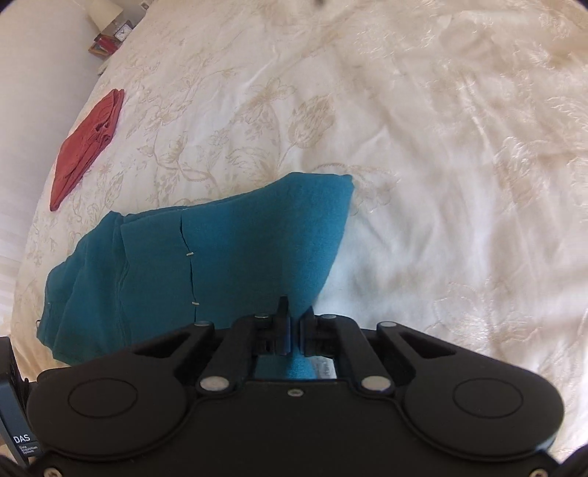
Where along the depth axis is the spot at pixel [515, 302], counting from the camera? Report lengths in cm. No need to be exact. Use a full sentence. The camera is separated from the spot at pixel [515, 302] by 14 cm.
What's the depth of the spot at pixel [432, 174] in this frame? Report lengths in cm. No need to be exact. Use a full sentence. From the viewpoint of this photo, the spot at pixel [432, 174] is 18 cm away.
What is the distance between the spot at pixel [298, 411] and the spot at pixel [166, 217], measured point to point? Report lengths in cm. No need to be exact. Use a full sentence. In the real scene, the spot at pixel [298, 411] and the spot at pixel [166, 217] are separated by 20 cm, point to point.
